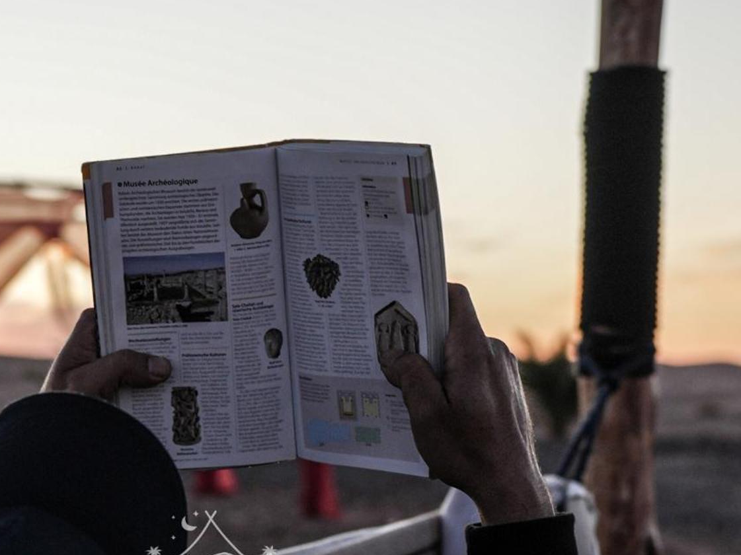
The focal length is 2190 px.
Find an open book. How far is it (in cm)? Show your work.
Position in the image: (272, 295)
Edges: (89, 224), (441, 361)
Span in pixels = sqrt((441 - 89)^2 + (361 - 224)^2) = 378 px
Actual span ≈ 24.1 cm
Distance from the camera = focal length * actual span / span in pixels = 2190 * 24.1 / 378 = 139.6 cm
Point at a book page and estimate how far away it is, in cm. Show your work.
Position in the image: (356, 293)
Edges: (356, 145), (356, 464)
Span in pixels = 464 - 145 = 319 px
Actual span ≈ 20.3 cm
Distance from the camera = focal length * actual span / span in pixels = 2190 * 20.3 / 319 = 139.4 cm
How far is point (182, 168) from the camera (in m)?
1.39
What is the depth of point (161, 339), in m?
1.40
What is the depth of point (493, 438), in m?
1.35
